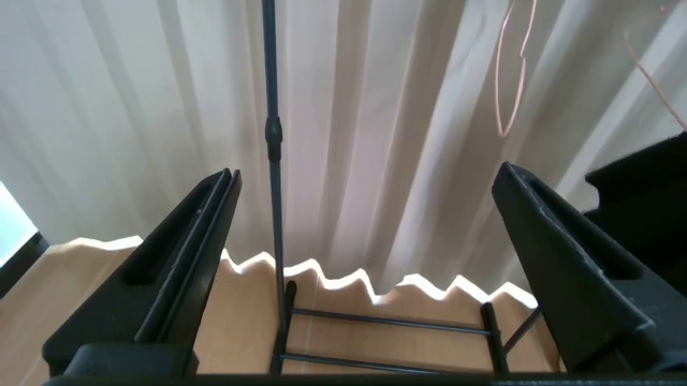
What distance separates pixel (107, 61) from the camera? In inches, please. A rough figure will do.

35in

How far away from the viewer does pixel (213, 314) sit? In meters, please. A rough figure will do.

1.27m

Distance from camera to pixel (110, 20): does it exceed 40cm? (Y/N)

Y

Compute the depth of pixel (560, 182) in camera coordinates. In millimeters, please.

960mm

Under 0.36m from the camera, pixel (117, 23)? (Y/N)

N

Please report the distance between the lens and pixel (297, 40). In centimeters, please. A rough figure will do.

80cm

